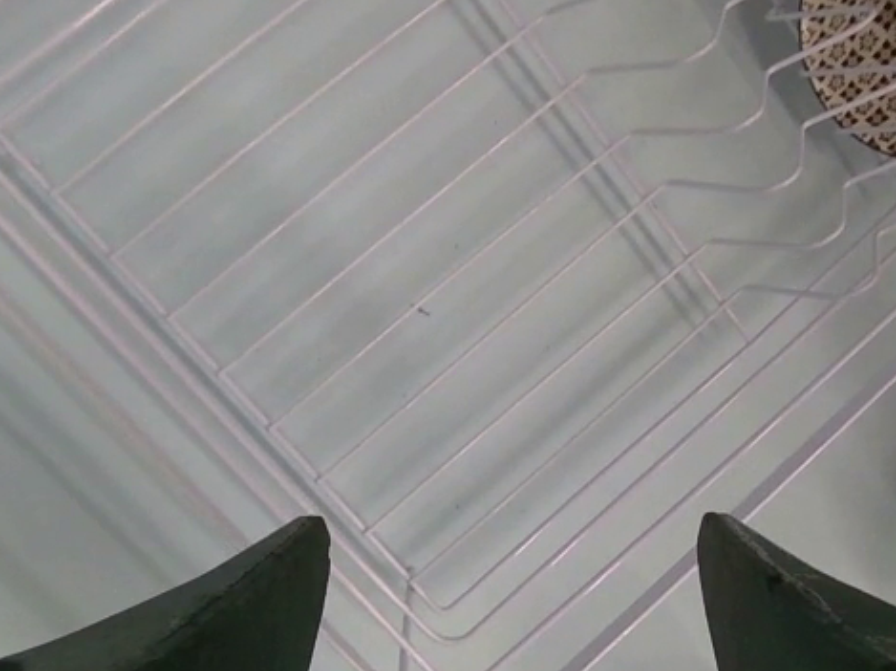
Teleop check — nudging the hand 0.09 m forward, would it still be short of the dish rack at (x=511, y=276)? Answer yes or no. yes
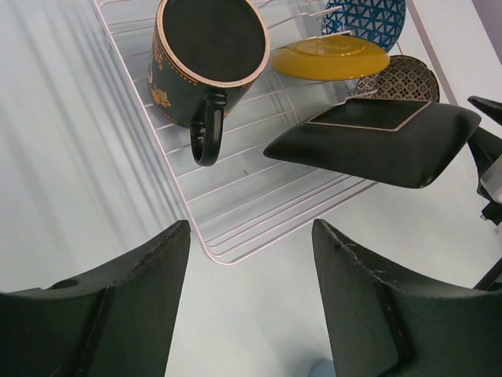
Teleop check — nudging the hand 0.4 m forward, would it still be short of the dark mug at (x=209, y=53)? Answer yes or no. no
